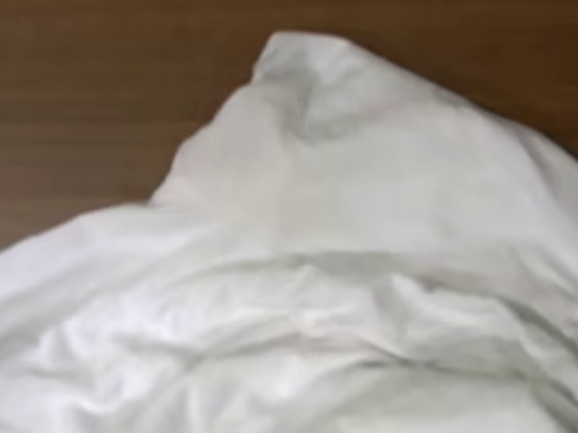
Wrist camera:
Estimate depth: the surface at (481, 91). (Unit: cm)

About 34.8 cm.

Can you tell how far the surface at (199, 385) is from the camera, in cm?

About 33.3 cm.

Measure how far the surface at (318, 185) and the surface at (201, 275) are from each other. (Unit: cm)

About 7.0 cm.

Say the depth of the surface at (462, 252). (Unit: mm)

About 320 mm.

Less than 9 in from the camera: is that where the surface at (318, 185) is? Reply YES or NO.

NO.

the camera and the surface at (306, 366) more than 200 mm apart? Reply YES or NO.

YES.

